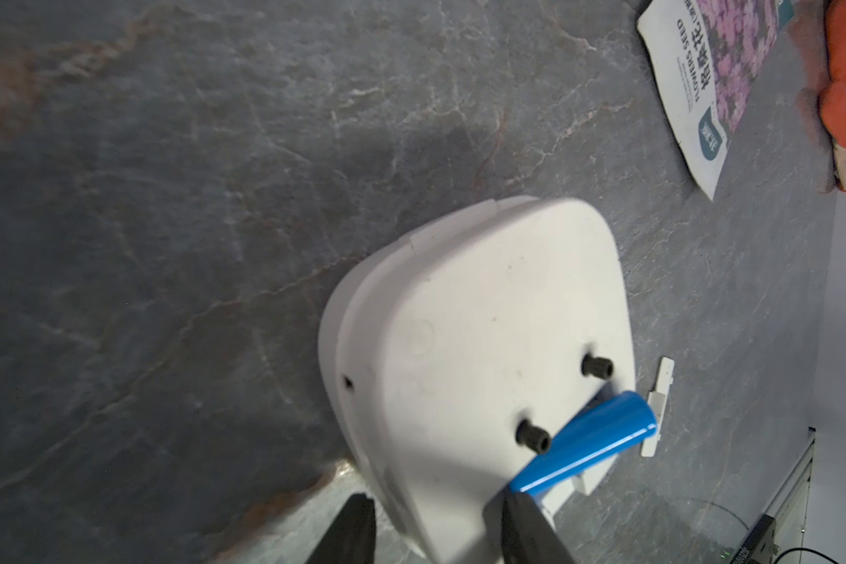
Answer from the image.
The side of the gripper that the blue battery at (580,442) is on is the right.
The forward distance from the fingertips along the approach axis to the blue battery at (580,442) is 1 centimeter.
